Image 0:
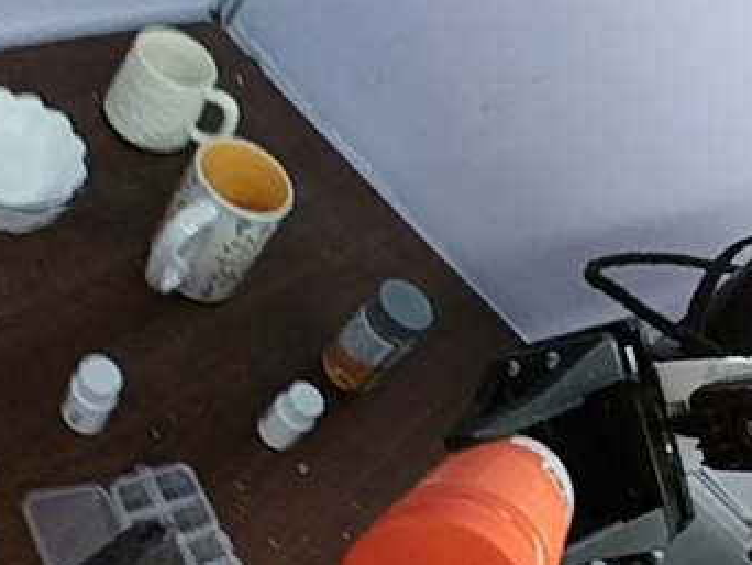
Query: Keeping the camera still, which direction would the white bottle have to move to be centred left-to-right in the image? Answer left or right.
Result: Right.
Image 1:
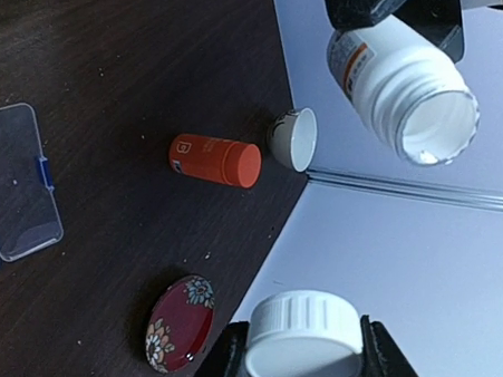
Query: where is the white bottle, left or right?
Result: Right.
